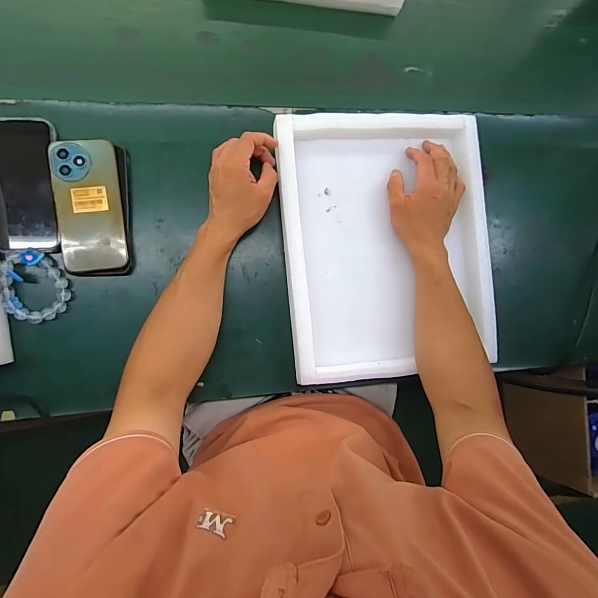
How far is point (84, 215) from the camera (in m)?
0.445
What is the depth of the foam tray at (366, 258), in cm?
50.9
